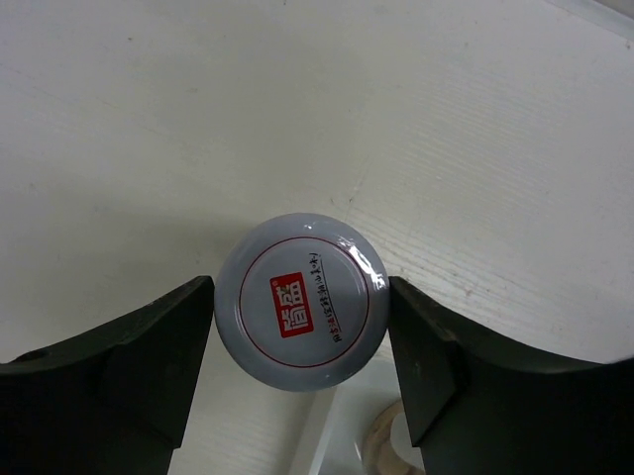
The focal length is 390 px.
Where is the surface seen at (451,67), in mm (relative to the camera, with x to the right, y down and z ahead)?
(90, -111, 243)

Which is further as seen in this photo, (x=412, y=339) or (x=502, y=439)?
(x=412, y=339)

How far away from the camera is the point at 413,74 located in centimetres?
24.0

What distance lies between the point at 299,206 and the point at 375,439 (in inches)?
5.39

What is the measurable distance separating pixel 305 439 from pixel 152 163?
182mm

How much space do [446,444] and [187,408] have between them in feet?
0.265

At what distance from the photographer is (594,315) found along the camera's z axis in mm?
245

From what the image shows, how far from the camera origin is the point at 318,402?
0.733ft

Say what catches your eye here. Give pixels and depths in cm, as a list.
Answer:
- white-lidded jar (300, 303): 13.2 cm
- table (416, 118): 23.9 cm

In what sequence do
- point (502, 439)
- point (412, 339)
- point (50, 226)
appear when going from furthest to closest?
point (50, 226) > point (412, 339) > point (502, 439)

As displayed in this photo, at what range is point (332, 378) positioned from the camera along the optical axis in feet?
0.434

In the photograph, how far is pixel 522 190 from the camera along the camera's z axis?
0.244 meters

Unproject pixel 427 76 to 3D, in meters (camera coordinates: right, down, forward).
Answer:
(0.074, -0.104, 0.241)

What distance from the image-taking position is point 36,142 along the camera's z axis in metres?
0.216

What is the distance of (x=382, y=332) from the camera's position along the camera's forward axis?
136mm

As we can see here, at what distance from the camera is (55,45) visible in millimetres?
220

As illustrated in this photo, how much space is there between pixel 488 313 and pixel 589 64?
0.178 m

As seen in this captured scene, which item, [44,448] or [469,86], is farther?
[469,86]
